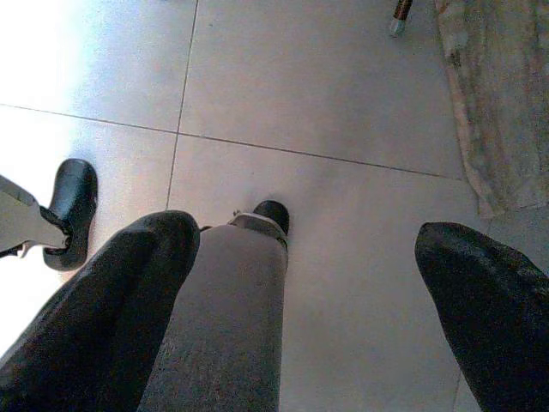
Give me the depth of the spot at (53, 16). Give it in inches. 22.1 in
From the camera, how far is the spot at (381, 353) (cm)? 59.8 cm
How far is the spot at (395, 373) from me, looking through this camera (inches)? 23.7 in
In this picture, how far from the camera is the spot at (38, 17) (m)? 0.561 m
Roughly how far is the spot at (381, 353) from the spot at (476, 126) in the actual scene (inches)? 16.4 in
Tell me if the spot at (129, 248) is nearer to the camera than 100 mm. yes
